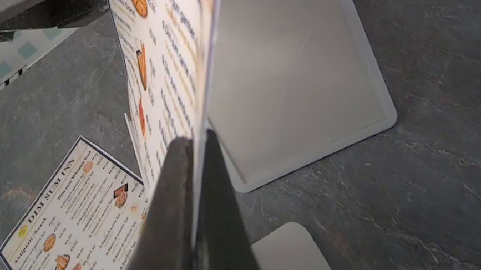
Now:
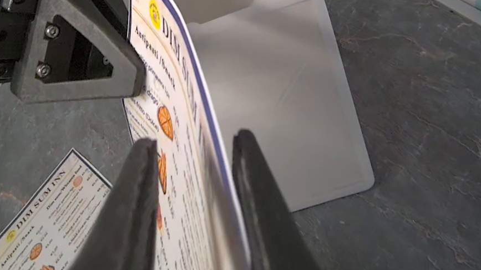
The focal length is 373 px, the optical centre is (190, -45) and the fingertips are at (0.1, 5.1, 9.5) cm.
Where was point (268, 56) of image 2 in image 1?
out of view
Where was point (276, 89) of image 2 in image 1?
[287, 27]
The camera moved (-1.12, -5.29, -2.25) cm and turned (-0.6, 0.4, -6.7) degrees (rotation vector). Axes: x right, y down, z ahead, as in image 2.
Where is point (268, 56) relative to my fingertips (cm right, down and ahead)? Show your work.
Match in image 1: out of view, so can't triangulate
Estimated depth ≈ 33.3 cm
Right of the camera ≈ 7.0 cm
Down from the camera ≈ 8.4 cm
Offset = (right, down, depth) - fingertips = (7.0, 8.4, 33.3) - (0.1, 5.1, 9.5) = (6.9, 3.3, 23.8) cm
Between the fingers? no
